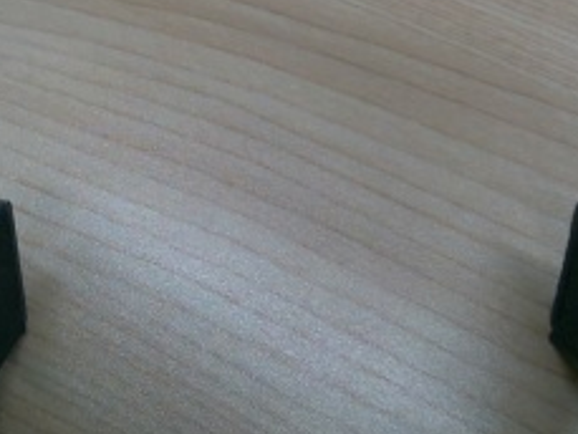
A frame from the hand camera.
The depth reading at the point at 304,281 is 100 mm.
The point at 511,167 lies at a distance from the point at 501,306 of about 29 mm.
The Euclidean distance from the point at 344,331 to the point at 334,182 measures 29 mm.
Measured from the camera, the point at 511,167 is 113 mm away.
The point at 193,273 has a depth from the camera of 99 mm.
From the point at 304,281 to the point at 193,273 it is 20 mm.
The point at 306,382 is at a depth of 94 mm.
